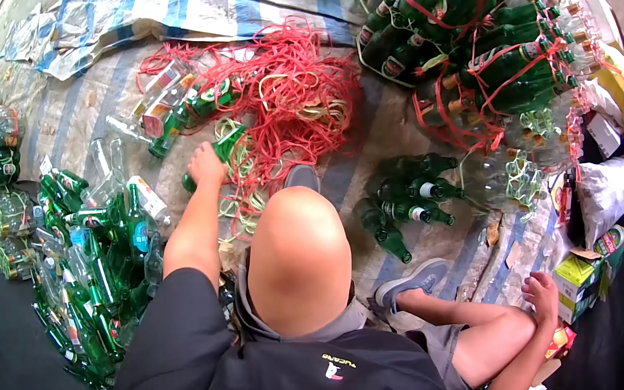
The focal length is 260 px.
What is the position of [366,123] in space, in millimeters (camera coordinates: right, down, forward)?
(168, -216, 759)

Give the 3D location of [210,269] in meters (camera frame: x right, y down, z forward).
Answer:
(-0.158, 0.118, 0.376)

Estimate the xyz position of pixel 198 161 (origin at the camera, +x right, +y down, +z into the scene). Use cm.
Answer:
(-29.2, -8.5, 62.3)

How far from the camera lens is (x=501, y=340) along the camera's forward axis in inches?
14.72

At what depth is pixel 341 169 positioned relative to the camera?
0.787m

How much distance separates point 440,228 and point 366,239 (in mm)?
274

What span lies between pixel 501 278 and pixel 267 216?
1051 mm

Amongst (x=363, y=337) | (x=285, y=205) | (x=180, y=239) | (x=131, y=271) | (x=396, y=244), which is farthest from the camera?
(x=131, y=271)

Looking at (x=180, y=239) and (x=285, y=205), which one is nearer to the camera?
(x=285, y=205)

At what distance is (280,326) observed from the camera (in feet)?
0.972

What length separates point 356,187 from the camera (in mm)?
785

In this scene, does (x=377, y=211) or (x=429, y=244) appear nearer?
(x=377, y=211)

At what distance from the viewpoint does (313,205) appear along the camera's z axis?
272mm

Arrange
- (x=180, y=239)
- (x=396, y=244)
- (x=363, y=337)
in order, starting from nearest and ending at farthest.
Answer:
(x=363, y=337) → (x=180, y=239) → (x=396, y=244)

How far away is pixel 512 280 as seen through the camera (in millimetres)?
832

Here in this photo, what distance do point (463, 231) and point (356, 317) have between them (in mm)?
625

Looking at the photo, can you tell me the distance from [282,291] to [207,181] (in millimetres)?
397

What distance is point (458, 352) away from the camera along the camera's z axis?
0.412 meters

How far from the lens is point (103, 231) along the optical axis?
0.693 m

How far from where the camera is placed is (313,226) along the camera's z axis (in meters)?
0.260

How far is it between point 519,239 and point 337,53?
1026mm

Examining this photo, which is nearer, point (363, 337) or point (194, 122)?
point (363, 337)

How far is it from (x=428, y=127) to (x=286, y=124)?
43.0 centimetres
